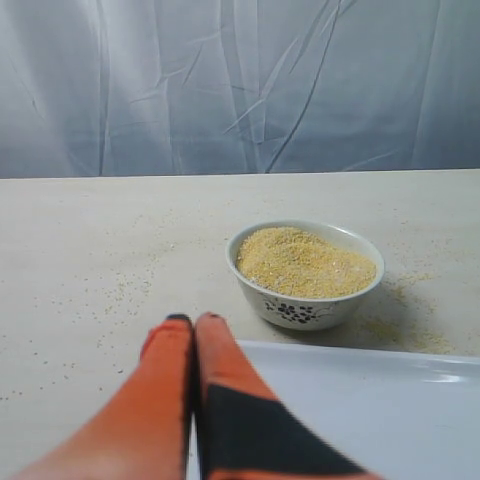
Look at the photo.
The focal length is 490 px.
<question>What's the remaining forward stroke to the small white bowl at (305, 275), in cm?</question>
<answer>The small white bowl at (305, 275) is 28cm ahead.</answer>
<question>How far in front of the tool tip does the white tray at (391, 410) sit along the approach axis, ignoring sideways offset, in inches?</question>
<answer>Around 7in forward.</answer>
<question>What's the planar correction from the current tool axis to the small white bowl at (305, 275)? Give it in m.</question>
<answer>Move the gripper 0.10m to the right and 0.13m down.</answer>
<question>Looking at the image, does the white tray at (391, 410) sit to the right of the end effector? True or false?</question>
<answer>true</answer>
